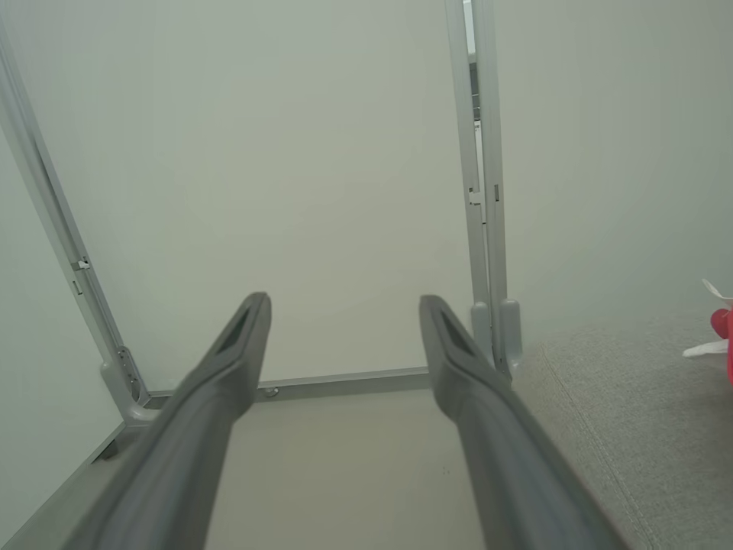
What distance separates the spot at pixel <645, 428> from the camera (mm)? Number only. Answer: 344
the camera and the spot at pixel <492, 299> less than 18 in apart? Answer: No
